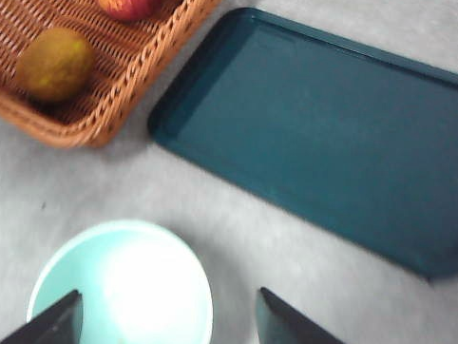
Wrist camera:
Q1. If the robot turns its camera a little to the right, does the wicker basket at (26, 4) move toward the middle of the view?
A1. no

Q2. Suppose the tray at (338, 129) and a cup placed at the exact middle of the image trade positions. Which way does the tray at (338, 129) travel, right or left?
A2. left

